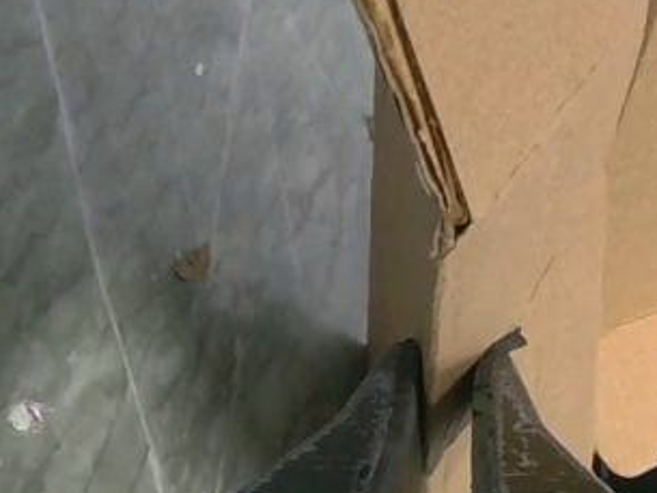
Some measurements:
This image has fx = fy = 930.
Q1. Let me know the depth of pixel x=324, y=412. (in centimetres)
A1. 26.1 cm

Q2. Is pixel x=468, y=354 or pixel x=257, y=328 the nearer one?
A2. Pixel x=468, y=354

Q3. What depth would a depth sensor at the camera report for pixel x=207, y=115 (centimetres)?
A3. 23.5 cm

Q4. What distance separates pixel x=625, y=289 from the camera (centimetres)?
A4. 24.8 cm

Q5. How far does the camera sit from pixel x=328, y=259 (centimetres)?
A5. 27.7 cm

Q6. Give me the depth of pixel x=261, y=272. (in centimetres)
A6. 24.6 cm

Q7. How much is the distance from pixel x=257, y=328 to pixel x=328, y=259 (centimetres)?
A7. 4.5 cm

